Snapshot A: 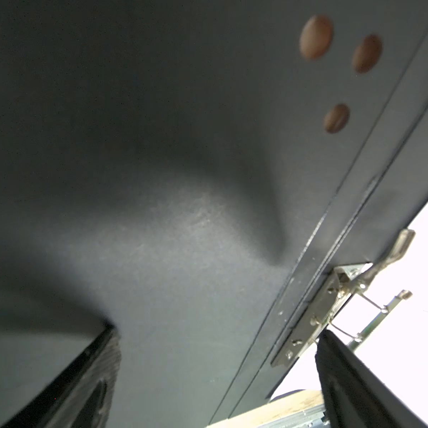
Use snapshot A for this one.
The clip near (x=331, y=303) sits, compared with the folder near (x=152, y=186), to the right in the photo.
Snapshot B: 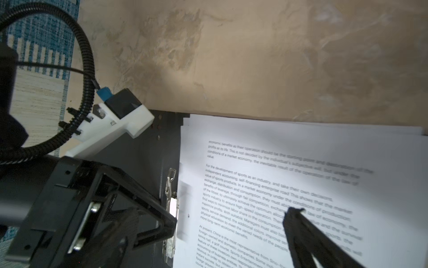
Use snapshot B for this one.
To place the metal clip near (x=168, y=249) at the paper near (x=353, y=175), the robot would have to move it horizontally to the right in the image.
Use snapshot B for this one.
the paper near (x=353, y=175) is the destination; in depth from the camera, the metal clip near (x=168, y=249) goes closer
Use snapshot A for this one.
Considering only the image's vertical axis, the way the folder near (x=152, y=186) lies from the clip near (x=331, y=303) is up.
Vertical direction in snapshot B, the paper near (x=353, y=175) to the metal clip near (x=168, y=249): down.
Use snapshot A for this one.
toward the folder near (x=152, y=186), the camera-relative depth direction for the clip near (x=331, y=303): closer
